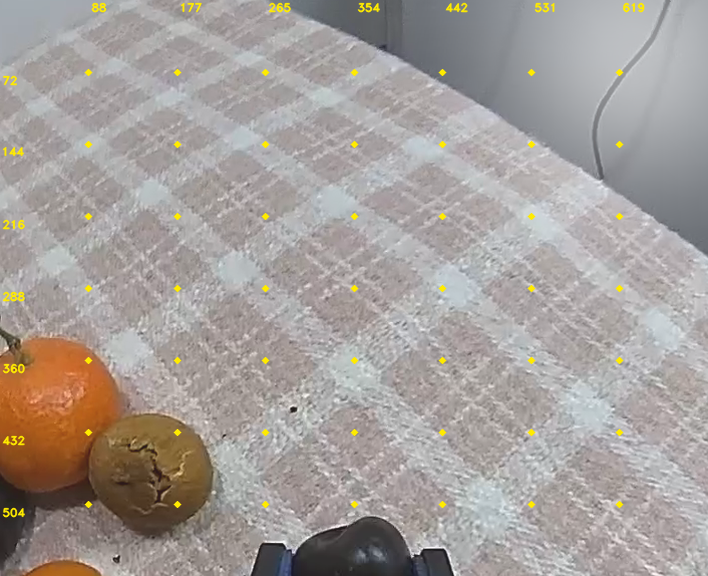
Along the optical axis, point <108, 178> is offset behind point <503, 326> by 4.5 cm.
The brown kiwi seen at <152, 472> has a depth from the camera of 11.6 cm.
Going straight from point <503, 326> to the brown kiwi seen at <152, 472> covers 9.6 cm.
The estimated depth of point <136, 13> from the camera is 28.9 cm.
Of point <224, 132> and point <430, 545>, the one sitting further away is point <224, 132>.
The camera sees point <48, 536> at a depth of 12.8 cm.
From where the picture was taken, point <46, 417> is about 12.0 cm away.
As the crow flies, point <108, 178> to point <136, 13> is 13.8 cm.
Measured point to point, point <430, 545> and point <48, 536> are 9.2 cm apart.
